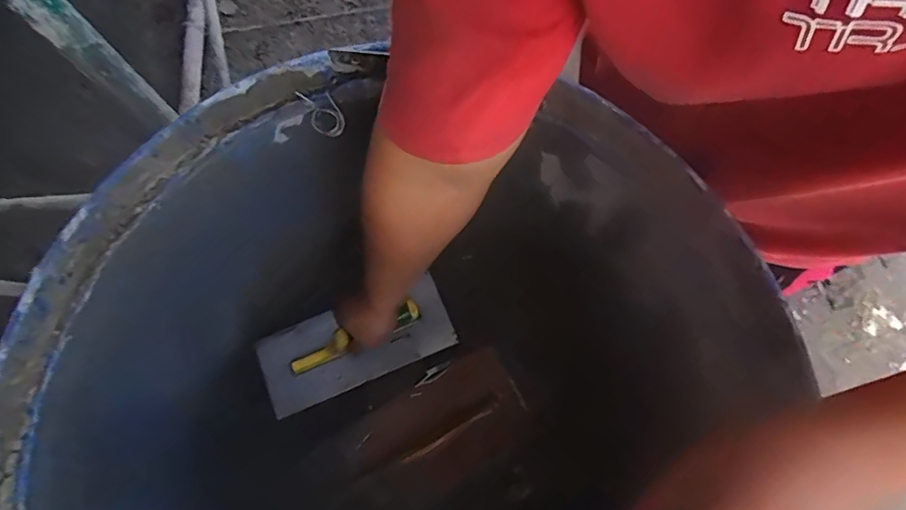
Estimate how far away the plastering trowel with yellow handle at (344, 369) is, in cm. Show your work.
Opposite edges: (265, 382), (444, 305)
True size ≈ 27.0 cm
Size in pixels = sqrt((444 - 265)^2 + (382 - 305)^2) = 195 px
Focal length ≈ 520 px
Distance from the camera = focal length * true size / size in pixels = 520 * 27.0 / 195 = 72.0 cm
